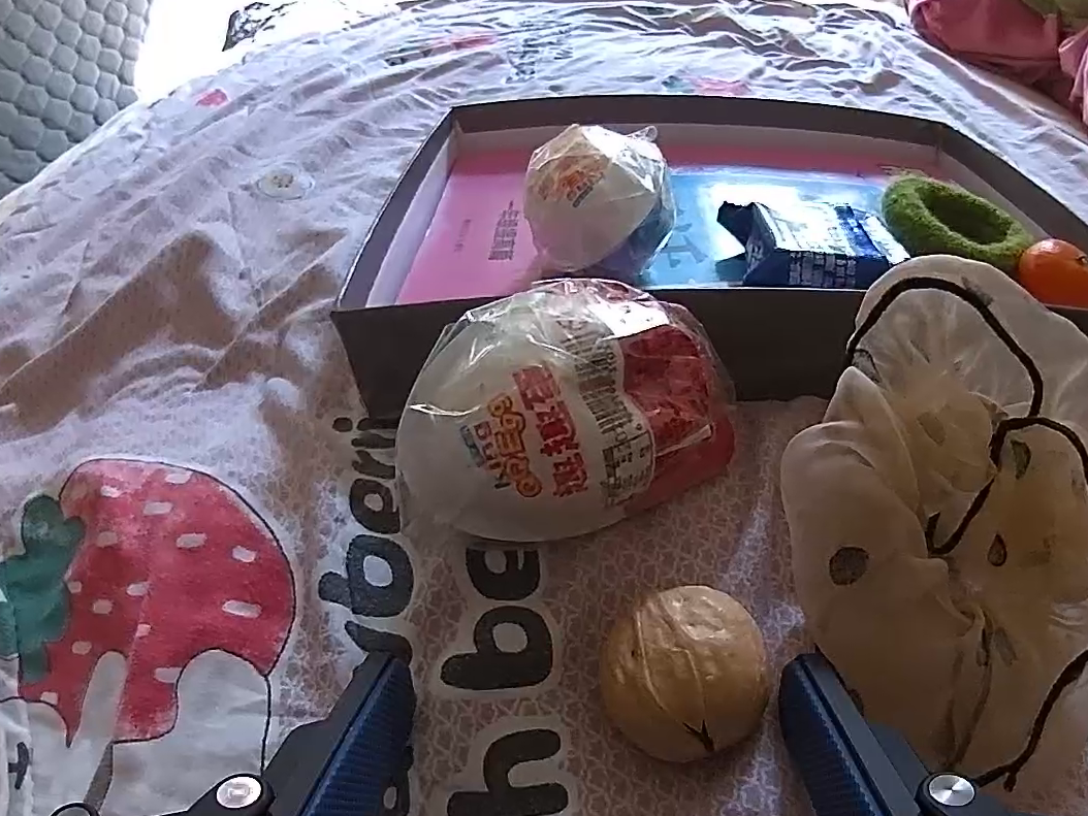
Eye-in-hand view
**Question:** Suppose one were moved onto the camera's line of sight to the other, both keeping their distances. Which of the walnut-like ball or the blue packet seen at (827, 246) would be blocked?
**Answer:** the blue packet

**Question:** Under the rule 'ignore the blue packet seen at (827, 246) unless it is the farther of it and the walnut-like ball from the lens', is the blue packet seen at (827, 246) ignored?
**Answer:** no

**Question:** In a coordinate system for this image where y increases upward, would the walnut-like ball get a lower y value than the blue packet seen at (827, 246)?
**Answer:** yes

